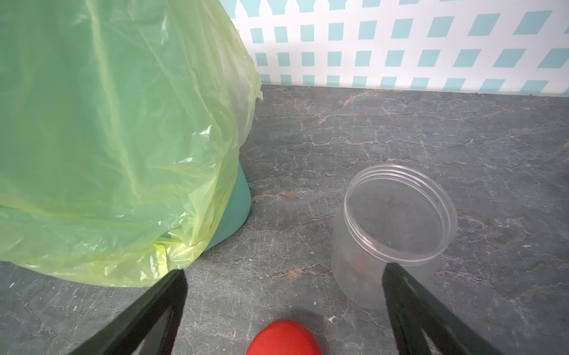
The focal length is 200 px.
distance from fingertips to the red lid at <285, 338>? ~114 mm
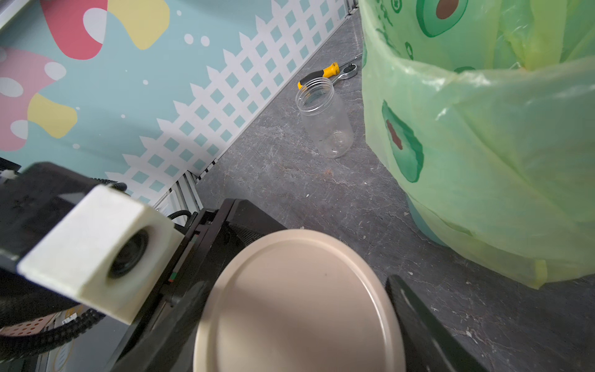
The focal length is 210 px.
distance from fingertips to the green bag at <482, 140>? ~101 mm
